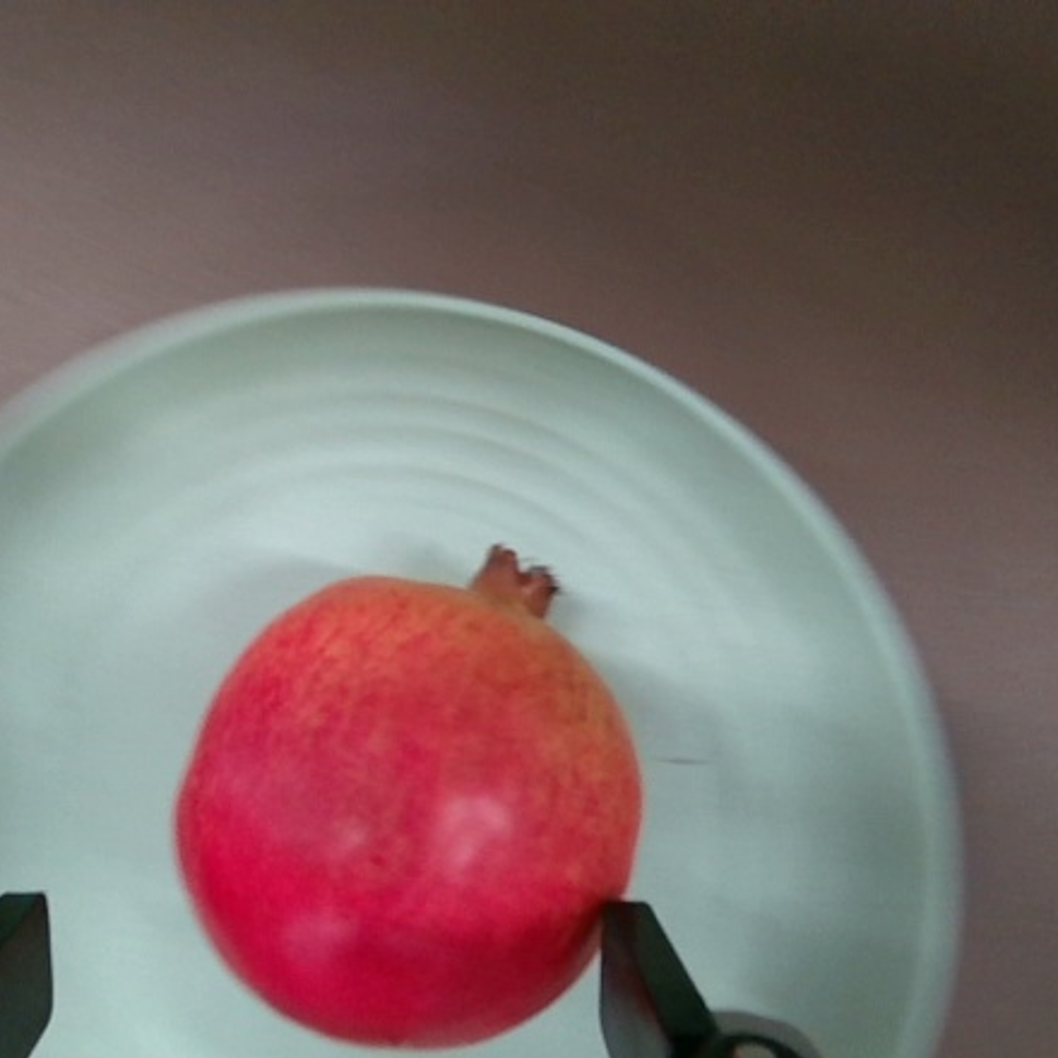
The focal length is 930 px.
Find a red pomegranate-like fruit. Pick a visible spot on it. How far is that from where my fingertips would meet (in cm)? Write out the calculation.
Where the fingertips would meet: at (332, 919), depth ≈ 16.4 cm
Red pomegranate-like fruit: at (409, 806), depth ≈ 13.5 cm
Forward = object depth - fingertip depth = 13.5 - 16.4 = -2.9 cm
Right of the fingertips ≈ 1.3 cm
Down from the fingertips ≈ -2.7 cm
Straight-line distance = sqrt(forward^2 + right^2 + down^2) = sqrt((-2.9)^2 + 1.3^2 + (-2.7)^2) = 4.2 cm
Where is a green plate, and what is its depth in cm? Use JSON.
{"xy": [51, 650], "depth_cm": 20.6}
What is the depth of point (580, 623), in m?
0.204
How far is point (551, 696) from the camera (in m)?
0.147
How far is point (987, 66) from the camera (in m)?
0.199
